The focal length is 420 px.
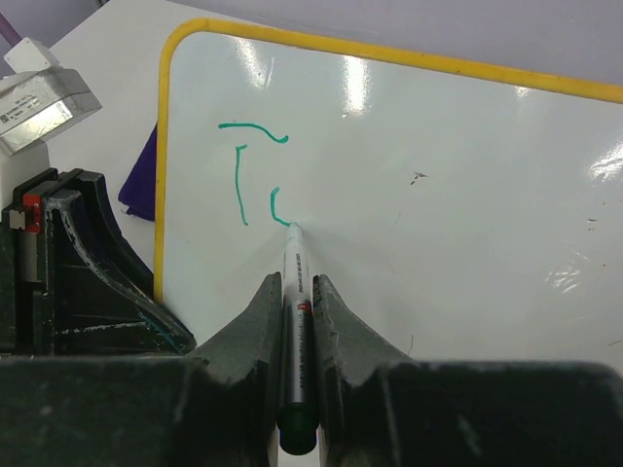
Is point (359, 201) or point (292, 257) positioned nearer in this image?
point (292, 257)

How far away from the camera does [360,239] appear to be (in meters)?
0.202

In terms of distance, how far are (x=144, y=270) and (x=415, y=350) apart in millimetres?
168

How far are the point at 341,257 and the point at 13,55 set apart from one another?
198mm

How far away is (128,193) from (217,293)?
9.74 inches

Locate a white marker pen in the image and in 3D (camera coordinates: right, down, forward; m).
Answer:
(293, 255), at (-0.007, 0.009, 0.169)

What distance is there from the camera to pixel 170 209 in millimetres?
232

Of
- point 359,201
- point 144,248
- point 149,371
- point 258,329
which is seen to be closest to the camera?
point 149,371

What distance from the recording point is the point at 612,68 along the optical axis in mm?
470

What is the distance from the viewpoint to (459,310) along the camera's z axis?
19.7 cm

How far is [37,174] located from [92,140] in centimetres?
32.2

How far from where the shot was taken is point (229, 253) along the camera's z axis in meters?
0.229

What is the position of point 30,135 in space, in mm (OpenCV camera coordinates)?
(-128, -45, 188)

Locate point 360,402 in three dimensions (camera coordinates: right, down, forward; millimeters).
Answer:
(5, 18, 44)

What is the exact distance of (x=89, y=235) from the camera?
223 mm

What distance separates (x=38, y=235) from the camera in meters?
0.205

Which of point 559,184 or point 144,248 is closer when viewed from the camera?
point 559,184

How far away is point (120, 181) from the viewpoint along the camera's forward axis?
0.468m
